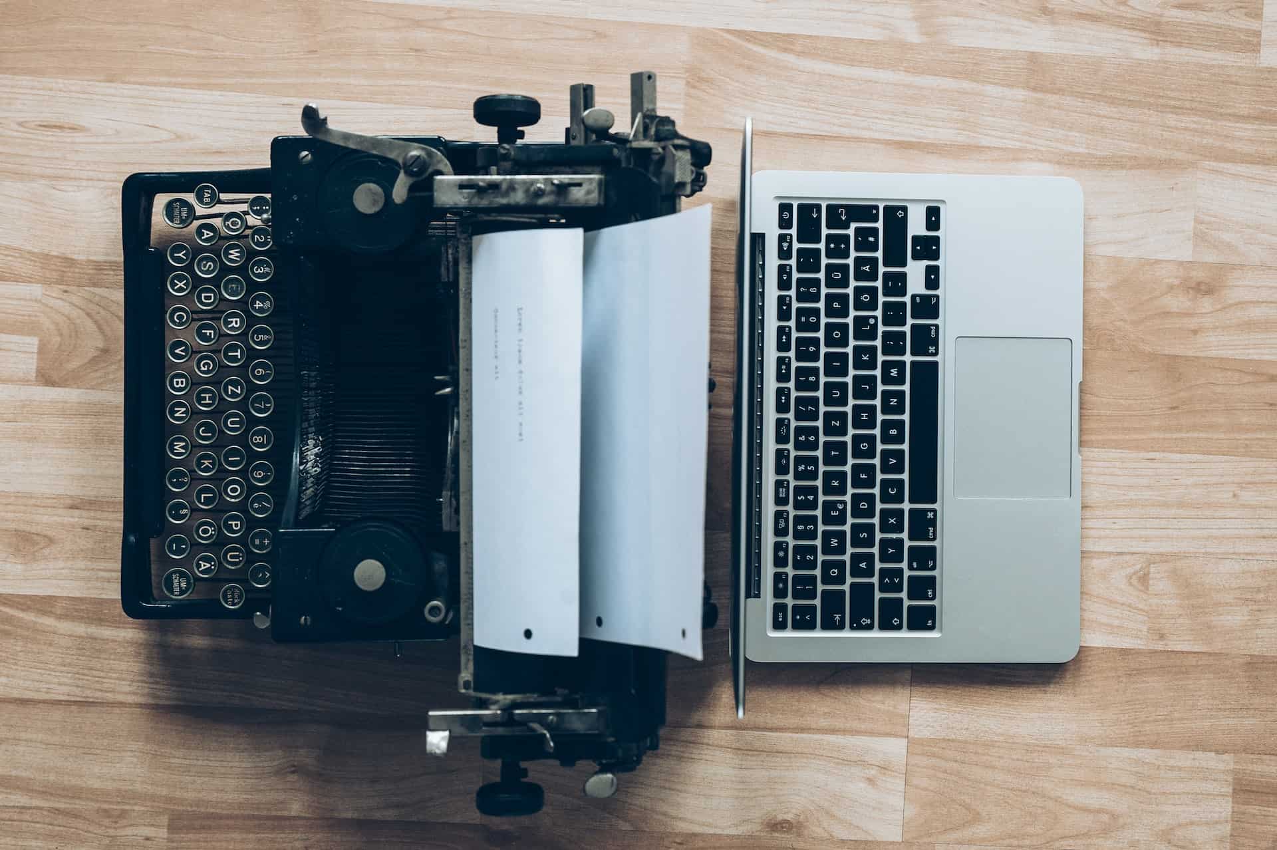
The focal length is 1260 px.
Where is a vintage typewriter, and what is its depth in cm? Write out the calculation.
Location: (366, 404)
Opposite edges: (314, 108), (488, 812)
Size in pixels = sqrt((488 - 314)^2 + (812 - 108)^2) = 725 px
Actual size: about 41.8 cm
Distance from the camera = focal length * actual size / size in pixels = 1260 * 41.8 / 725 = 72.6 cm
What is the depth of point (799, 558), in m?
0.786
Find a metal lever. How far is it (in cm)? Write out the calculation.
Location: (381, 147)
Opposite edges: (302, 118), (451, 173)
Size in pixels = sqrt((451 - 302)^2 + (173 - 118)^2) = 159 px
Actual size: about 8.4 cm
Distance from the camera = focal length * actual size / size in pixels = 1260 * 8.4 / 159 = 66.6 cm
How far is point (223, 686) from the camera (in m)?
0.813
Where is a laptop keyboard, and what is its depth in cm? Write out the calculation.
Location: (856, 418)
Opposite edges: (852, 632), (860, 203)
Size in pixels = sqrt((860 - 852)^2 + (632 - 203)^2) = 429 px
Actual size: about 26.7 cm
Distance from the camera = focal length * actual size / size in pixels = 1260 * 26.7 / 429 = 78.4 cm
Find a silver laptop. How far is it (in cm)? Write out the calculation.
Location: (907, 419)
Opposite edges: (902, 659), (912, 173)
Size in pixels = sqrt((912 - 902)^2 + (659 - 173)^2) = 486 px
Actual size: about 30.4 cm
Distance from the camera = focal length * actual size / size in pixels = 1260 * 30.4 / 486 = 78.8 cm
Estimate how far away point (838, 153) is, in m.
0.816
